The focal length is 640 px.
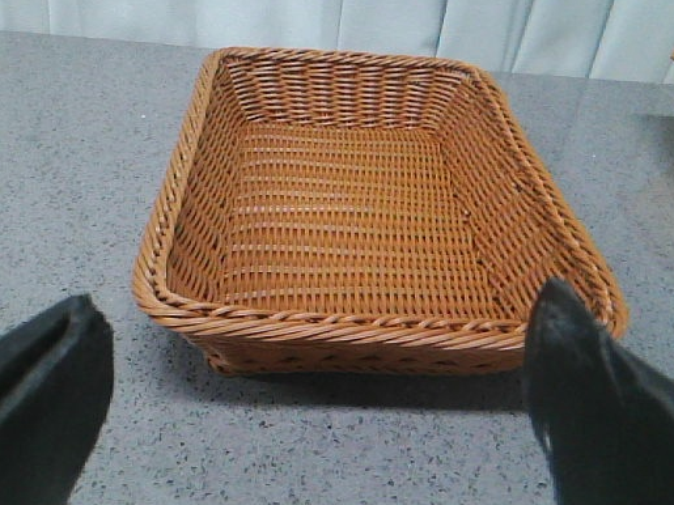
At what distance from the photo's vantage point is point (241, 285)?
0.39 meters

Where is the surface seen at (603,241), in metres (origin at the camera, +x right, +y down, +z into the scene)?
(0.198, -0.009, 0.480)

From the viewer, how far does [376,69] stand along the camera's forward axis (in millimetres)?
549

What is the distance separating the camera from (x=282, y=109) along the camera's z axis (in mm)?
556

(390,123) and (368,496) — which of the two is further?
(390,123)

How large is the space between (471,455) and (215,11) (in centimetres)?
55.4

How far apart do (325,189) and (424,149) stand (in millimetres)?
112

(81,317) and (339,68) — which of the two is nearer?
(81,317)

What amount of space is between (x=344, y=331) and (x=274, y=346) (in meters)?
0.04

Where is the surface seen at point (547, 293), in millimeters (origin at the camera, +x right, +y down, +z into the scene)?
(33, 6, 101)

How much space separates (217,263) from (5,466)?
12.55 inches

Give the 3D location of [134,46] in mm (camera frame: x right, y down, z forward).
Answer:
(-222, -226, 692)

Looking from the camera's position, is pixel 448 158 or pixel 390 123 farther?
pixel 390 123

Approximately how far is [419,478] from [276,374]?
0.295 ft

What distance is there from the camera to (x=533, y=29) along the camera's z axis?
28.27 inches

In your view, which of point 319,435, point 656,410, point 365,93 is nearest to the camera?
point 656,410

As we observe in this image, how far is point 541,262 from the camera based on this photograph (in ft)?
1.24

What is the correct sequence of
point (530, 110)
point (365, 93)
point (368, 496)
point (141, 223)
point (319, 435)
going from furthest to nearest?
1. point (530, 110)
2. point (365, 93)
3. point (141, 223)
4. point (319, 435)
5. point (368, 496)

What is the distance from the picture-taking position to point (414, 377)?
357mm

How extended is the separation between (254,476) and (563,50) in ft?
2.07

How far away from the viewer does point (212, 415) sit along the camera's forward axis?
326mm

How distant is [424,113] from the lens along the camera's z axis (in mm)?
566

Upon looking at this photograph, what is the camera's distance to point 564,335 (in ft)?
0.31
